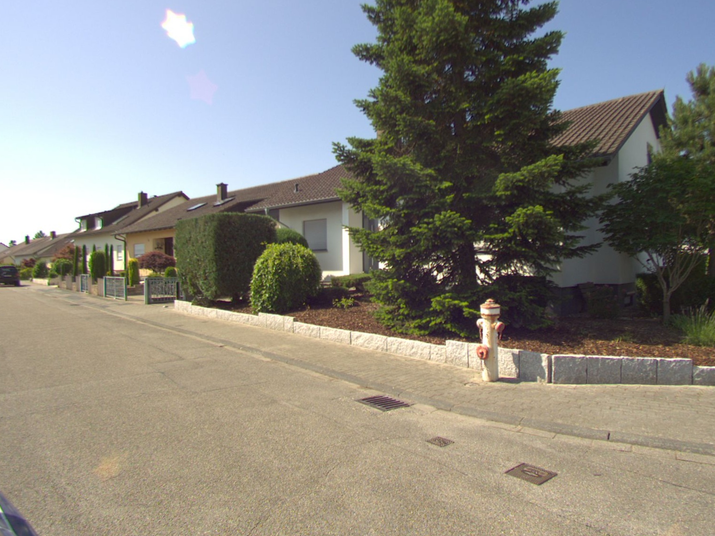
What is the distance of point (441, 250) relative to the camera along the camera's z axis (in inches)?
317

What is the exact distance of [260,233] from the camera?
1451cm

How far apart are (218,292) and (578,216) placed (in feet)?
31.7

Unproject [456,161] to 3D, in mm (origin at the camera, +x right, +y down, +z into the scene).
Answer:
(1999, -2077, 9414)

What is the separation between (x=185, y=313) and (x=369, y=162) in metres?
9.84

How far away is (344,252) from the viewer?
17.0 metres

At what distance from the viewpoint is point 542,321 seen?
8.10 metres

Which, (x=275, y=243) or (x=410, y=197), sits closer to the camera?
(x=410, y=197)

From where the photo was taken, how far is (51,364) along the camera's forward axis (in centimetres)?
777

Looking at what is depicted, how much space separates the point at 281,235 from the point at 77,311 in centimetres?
848

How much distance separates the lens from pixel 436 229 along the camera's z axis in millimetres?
7748

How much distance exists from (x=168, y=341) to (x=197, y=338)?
659mm

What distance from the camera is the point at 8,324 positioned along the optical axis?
13517 millimetres

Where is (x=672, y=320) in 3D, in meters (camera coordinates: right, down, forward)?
(6.13, 0.99, 9.07)

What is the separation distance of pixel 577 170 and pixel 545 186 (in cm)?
150

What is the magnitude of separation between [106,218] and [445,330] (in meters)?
49.7

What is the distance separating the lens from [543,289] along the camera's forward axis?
9.38 metres

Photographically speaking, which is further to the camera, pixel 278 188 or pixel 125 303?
pixel 278 188

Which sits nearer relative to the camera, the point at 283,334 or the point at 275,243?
the point at 283,334

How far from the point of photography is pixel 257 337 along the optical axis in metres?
10.3

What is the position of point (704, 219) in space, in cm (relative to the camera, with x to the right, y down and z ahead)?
(770, -104, 1028)

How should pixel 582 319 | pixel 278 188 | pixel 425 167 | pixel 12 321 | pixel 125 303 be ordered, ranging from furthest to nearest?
pixel 278 188 > pixel 125 303 > pixel 12 321 > pixel 582 319 > pixel 425 167

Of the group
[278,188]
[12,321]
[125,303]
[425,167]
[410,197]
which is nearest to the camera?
[410,197]
